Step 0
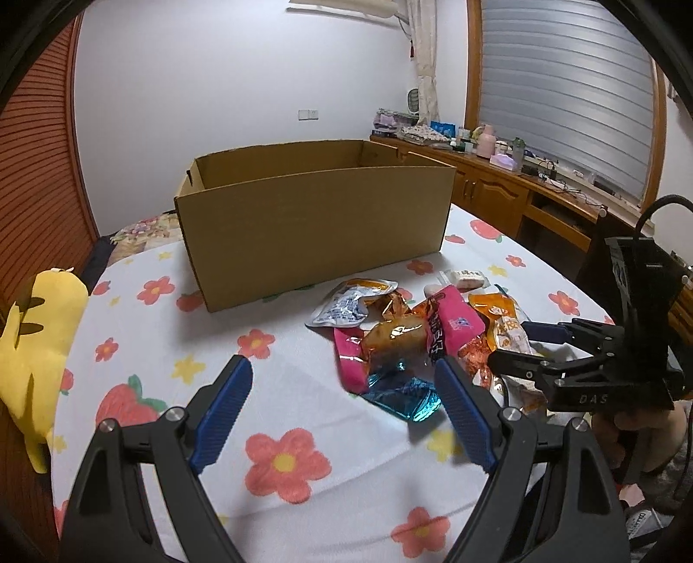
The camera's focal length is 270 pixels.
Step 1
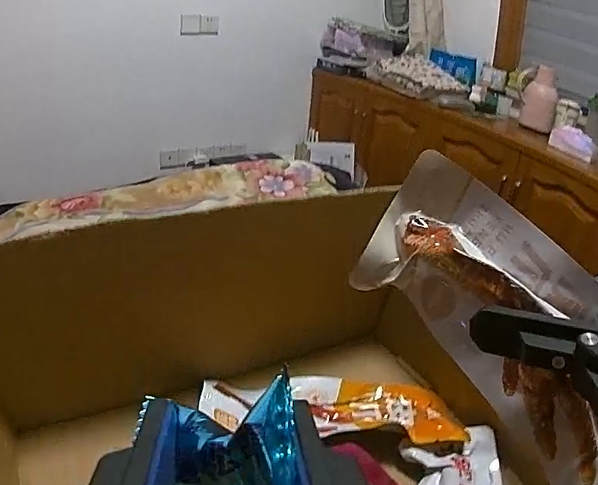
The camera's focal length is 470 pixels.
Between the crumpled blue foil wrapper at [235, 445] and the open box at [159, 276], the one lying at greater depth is the open box.
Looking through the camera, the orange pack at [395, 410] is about 10.4 inches away.
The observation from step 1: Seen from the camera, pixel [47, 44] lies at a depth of 58.1 inches.
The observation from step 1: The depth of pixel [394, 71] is 68.3 inches.
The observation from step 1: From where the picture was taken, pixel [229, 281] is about 10.3 inches away.
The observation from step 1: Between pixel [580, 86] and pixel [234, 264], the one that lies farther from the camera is pixel [580, 86].
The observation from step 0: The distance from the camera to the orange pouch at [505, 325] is 7.8 inches.
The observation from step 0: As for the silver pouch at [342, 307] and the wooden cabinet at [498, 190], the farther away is the wooden cabinet.
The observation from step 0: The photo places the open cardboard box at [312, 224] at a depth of 9.4 inches.
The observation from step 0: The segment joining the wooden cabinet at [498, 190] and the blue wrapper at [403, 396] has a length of 57.8 inches.
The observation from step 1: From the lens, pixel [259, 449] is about 4.0 inches away.
